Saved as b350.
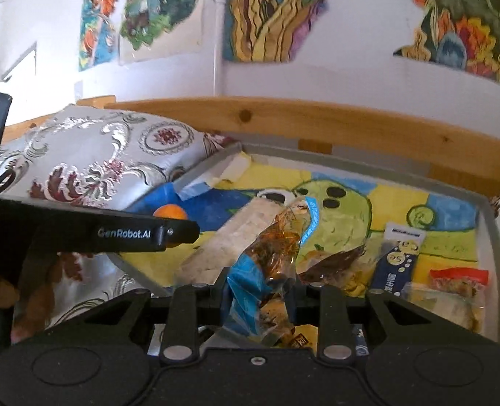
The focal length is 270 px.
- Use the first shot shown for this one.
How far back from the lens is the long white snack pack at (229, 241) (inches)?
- roughly 8.8in
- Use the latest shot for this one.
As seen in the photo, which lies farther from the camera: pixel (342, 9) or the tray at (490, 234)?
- pixel (342, 9)
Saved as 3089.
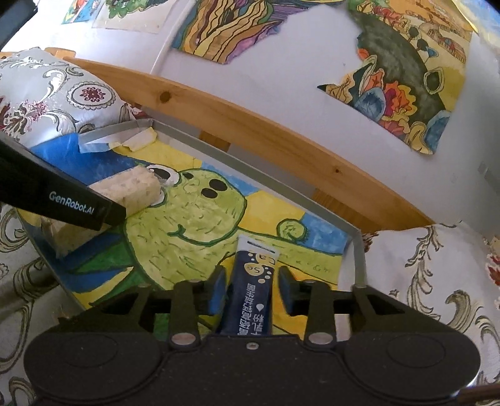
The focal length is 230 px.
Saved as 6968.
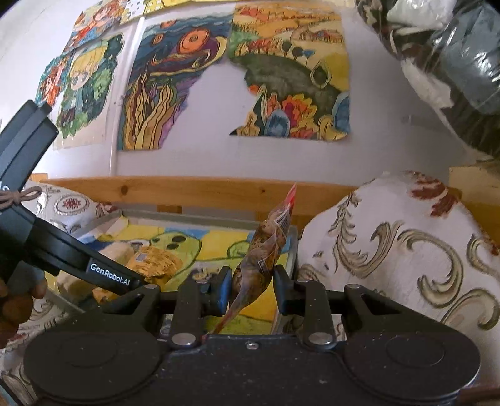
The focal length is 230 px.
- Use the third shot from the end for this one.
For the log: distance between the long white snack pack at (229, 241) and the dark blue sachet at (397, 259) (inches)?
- roughly 5.7in
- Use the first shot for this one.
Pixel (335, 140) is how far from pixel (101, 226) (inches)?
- roughly 12.0in
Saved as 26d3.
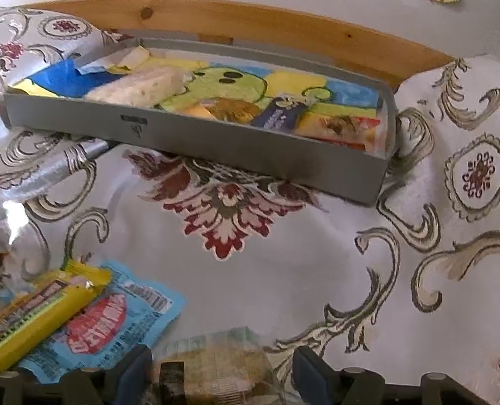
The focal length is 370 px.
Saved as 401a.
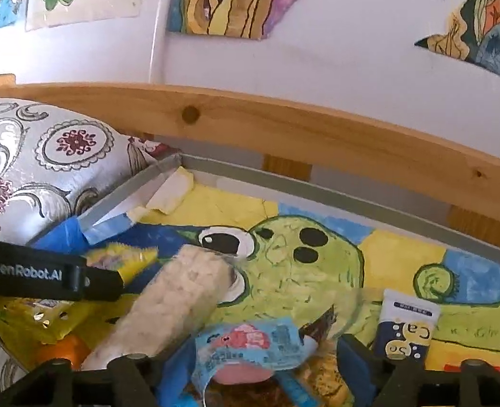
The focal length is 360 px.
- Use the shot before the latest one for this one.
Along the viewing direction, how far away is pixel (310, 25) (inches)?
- roughly 17.7in
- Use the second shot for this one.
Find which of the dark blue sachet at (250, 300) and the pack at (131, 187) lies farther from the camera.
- the pack
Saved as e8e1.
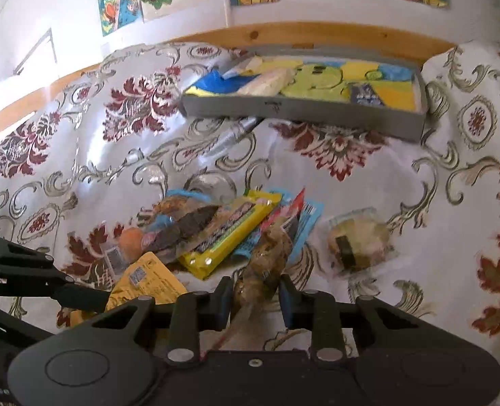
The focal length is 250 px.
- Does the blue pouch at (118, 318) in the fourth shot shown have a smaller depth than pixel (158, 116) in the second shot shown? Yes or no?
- yes
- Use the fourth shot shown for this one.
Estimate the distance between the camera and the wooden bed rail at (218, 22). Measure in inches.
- roughly 18.6in
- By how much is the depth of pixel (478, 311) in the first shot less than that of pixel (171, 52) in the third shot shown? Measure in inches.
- 11.7in
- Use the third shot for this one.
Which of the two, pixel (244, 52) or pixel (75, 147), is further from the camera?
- pixel (75, 147)
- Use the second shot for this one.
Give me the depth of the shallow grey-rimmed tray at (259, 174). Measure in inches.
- roughly 11.8in
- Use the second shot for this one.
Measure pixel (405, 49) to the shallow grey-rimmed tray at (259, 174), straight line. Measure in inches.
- roughly 13.7in
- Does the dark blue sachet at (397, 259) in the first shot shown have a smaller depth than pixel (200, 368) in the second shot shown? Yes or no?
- no
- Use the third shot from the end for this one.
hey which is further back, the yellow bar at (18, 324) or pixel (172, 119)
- pixel (172, 119)
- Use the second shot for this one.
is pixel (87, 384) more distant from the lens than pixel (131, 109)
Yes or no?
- no
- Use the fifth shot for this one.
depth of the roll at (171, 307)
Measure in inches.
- roughly 7.6in
